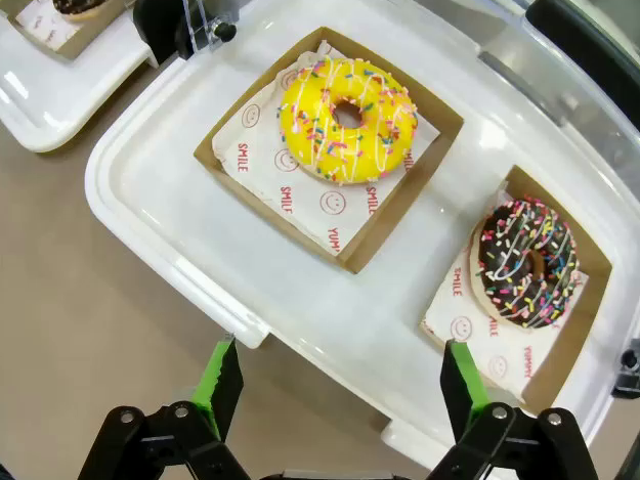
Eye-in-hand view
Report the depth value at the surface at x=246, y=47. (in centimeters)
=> 27.6 centimeters.
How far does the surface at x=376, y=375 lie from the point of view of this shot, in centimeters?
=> 24.2 centimeters.
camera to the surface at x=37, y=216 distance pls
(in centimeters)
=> 23.9 centimeters.
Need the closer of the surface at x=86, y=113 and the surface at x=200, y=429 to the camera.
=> The surface at x=200, y=429.
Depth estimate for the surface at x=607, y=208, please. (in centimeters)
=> 28.5 centimeters.
